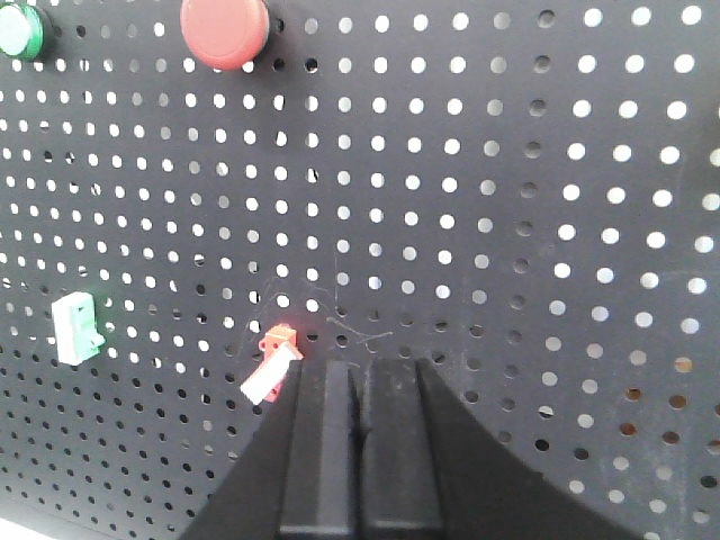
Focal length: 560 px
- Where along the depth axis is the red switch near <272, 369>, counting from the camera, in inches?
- 10.6 inches
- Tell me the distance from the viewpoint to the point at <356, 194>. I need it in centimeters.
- 24.9 centimeters
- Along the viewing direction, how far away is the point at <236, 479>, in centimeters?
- 7.6 centimeters
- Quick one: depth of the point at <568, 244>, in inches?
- 8.8 inches
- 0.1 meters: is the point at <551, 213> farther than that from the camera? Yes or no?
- yes
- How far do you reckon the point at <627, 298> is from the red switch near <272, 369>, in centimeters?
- 16.0 centimeters
